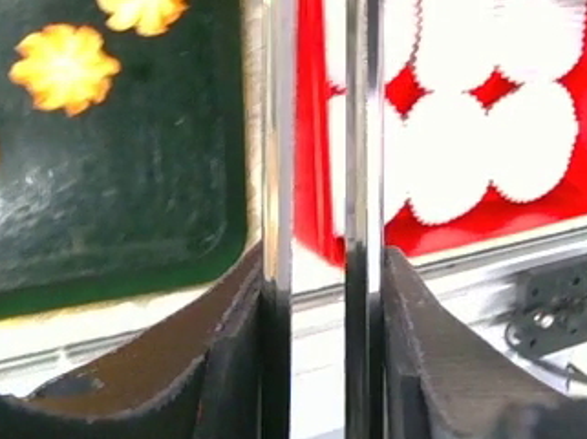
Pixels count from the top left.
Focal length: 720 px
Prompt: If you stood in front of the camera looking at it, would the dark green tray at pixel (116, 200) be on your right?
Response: Yes

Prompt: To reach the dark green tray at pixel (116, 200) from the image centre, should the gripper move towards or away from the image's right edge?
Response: Away from

